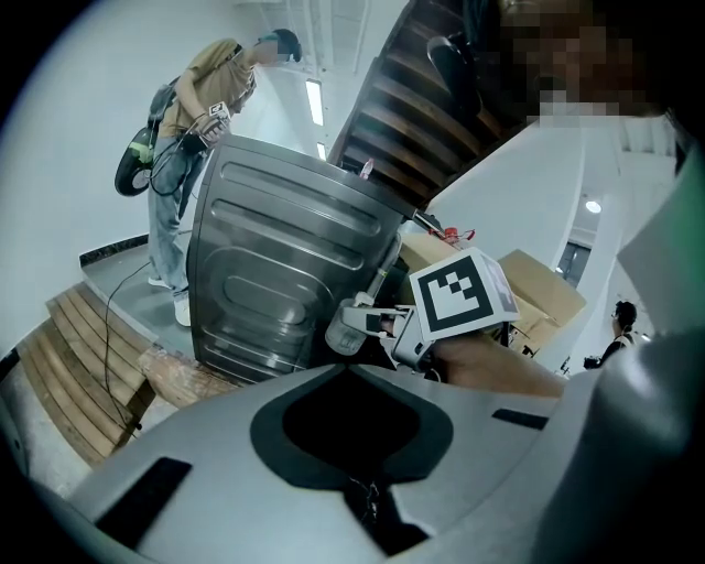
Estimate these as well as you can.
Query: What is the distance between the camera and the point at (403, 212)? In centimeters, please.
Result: 37.7 centimeters or so.
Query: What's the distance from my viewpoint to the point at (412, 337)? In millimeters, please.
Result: 143 millimeters or so.
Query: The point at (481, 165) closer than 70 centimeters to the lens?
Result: No
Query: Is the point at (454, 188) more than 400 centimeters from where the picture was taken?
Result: No
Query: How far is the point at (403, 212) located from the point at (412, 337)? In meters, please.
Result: Looks like 0.329 meters.
